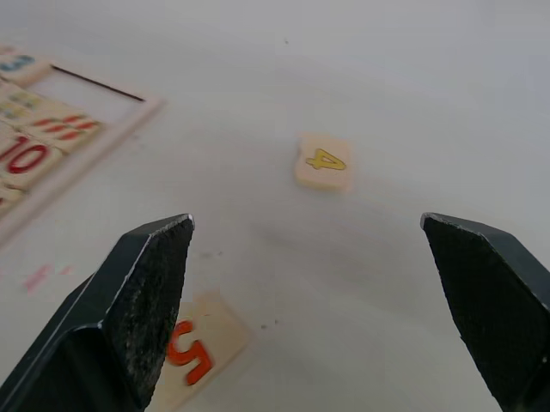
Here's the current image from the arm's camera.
Judging by eye, the spot at (70, 140) is 18.0 cm from the camera.
Looking at the spot at (94, 151) and the spot at (498, 374), the camera sits closer to the spot at (498, 374).
As the crow flies, the spot at (70, 140) to the spot at (86, 196) is 3.9 cm.
Judging by eye, the spot at (86, 196) is 16.3 cm from the camera.
Seen from the camera, the spot at (345, 148) lies at a depth of 18.9 cm.
The camera depth at the spot at (3, 213) is 15.0 cm.
The distance between the lens and the spot at (129, 280) is 6.3 cm.
